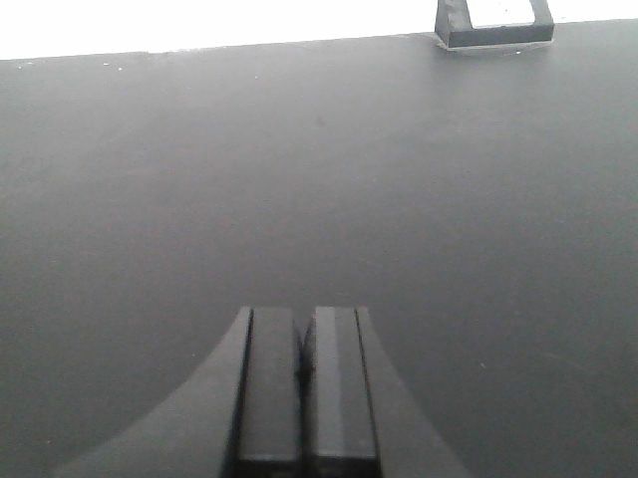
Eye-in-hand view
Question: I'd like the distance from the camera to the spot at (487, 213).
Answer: around 0.383 meters

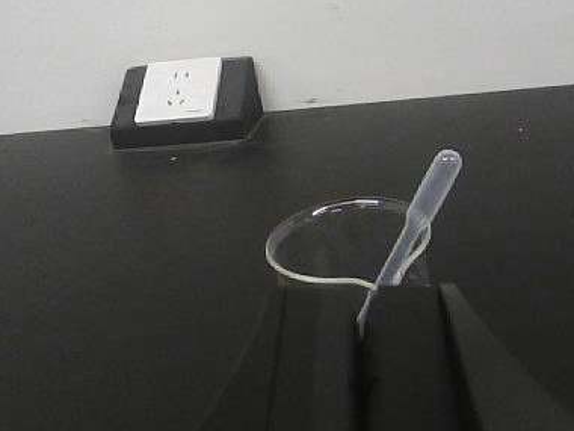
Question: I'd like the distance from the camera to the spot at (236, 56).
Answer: around 0.836 meters

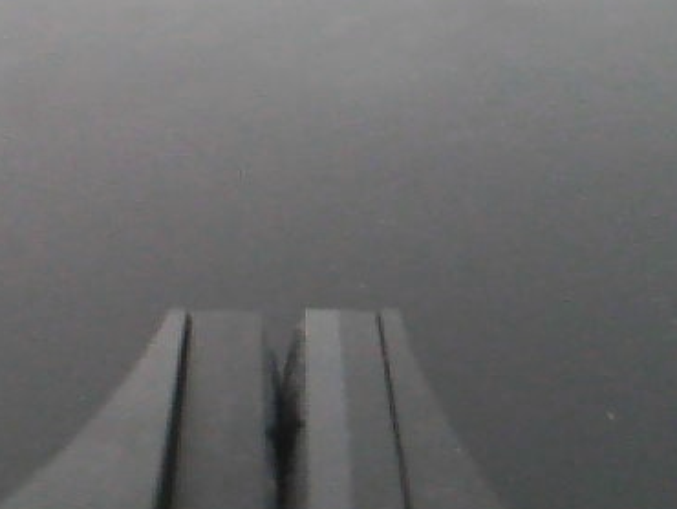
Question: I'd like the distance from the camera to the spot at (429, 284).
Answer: around 0.320 meters

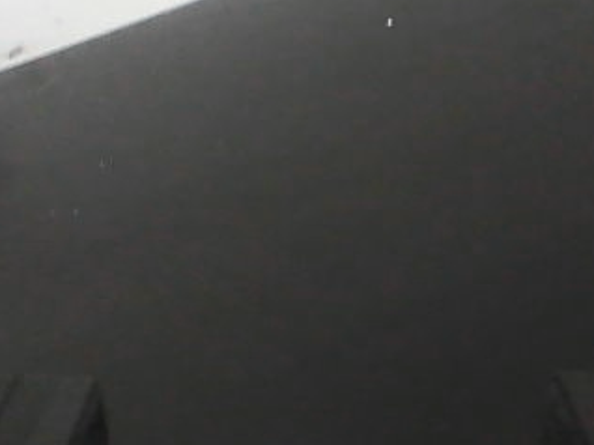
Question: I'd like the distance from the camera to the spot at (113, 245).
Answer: around 0.399 meters

